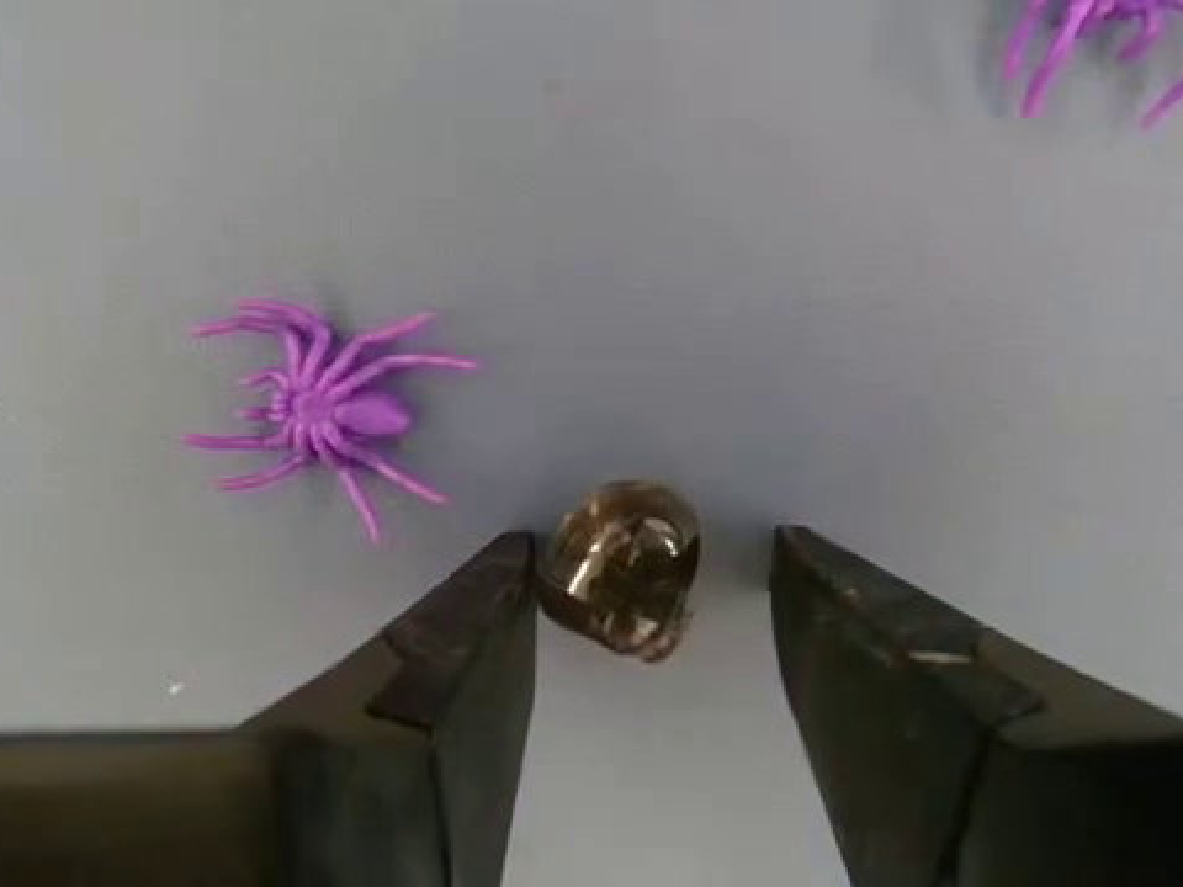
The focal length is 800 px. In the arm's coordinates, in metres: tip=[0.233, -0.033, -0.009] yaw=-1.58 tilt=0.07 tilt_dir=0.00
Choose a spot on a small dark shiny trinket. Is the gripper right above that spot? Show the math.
Small dark shiny trinket: pixel (619, 558)
Spot straight below the gripper: (645, 580)
Gap right in the image ≈ -0.004 m
Gap up in the image ≈ 0.007 m
Image right, in the arm's axes = (cos(yaw), sin(yaw)) = (cos(-1.58), sin(-1.58)) = (-0.009, -1.000)
Image up, in the arm's axes = (-sin(yaw), cos(yaw)) = (1.000, -0.009)
Move = gap right * image right + gap up * image up = -0.004 * (-0.009, -1.000) + 0.007 * (1.000, -0.009) = (0.007, 0.004) m
New position = tip + move = (0.233, -0.033) + (0.007, 0.004) = (0.240, -0.029) m
Distance to move = sqrt(0.007^2 + 0.004^2) = 0.008 m
Lined up (within 0.02 m)? 0.008 < 0.02, so yes
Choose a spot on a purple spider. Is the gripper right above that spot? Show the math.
Purple spider: pixel (324, 415)
Spot straight below the gripper: (645, 580)
Gap right in the image ≈ -0.039 m
Gap up in the image ≈ 0.025 m
Image right, in the arm's axes = (cos(yaw), sin(yaw)) = (cos(-1.58), sin(-1.58)) = (-0.009, -1.000)
Image up, in the arm's axes = (-sin(yaw), cos(yaw)) = (1.000, -0.009)
Move = gap right * image right + gap up * image up = -0.039 * (-0.009, -1.000) + 0.025 * (1.000, -0.009) = (0.025, 0.039) m
New position = tip + move = (0.233, -0.033) + (0.025, 0.039) = (0.258, 0.006) m
Distance to move = sqrt(0.025^2 + 0.039^2) = 0.046 m
Lined up (within 0.02 m)? 0.046 >= 0.02, so no
